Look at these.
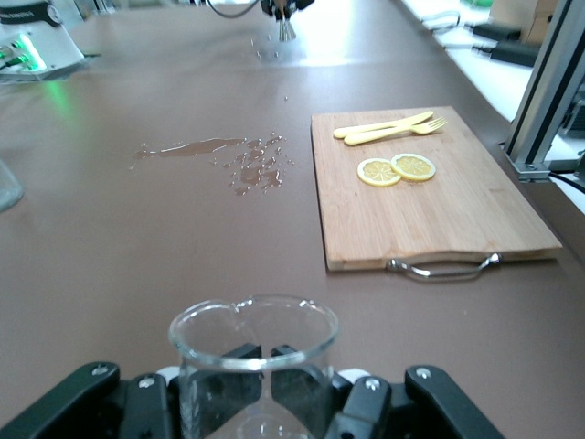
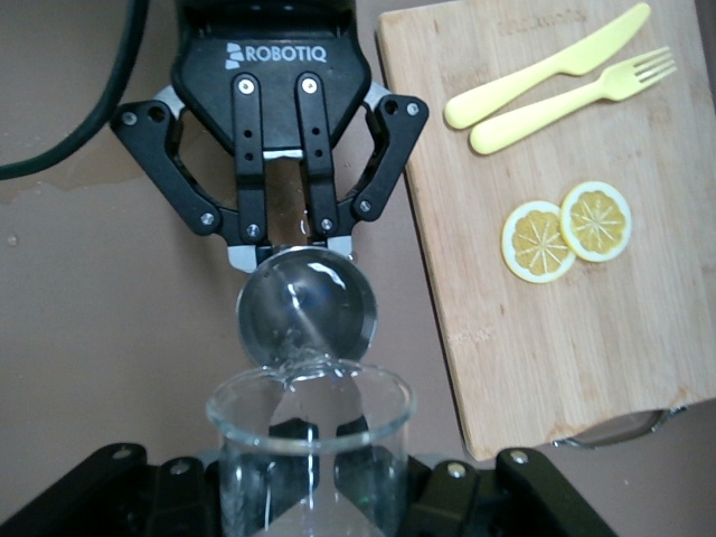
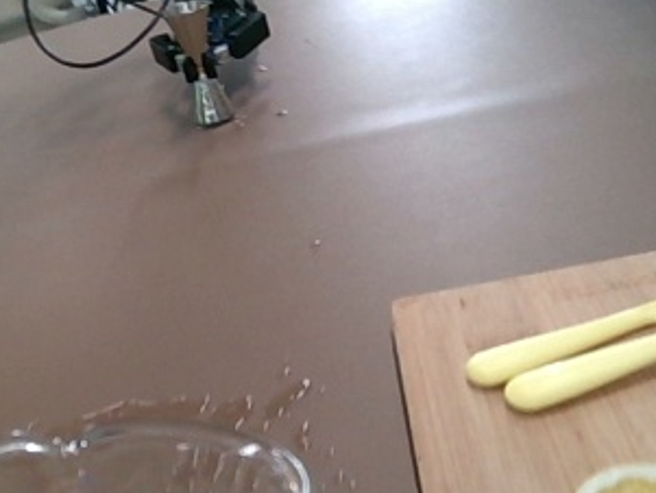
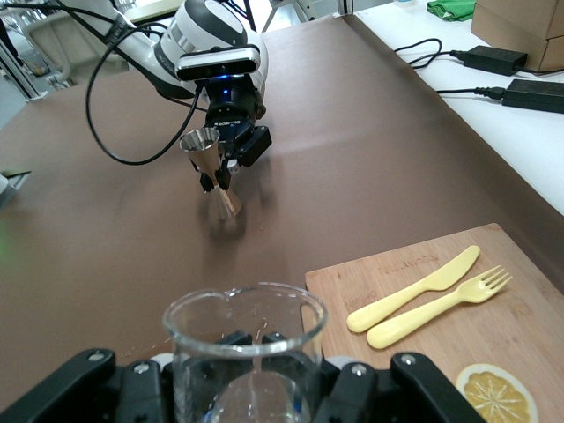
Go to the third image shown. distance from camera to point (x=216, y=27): 86cm
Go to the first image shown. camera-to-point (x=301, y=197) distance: 46cm
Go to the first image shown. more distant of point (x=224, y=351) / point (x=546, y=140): point (x=546, y=140)
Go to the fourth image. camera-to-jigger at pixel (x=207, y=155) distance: 42cm
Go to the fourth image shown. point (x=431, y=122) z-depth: 60cm
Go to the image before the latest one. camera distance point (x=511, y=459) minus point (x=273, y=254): -23cm
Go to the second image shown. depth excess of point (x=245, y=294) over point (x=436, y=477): 6cm
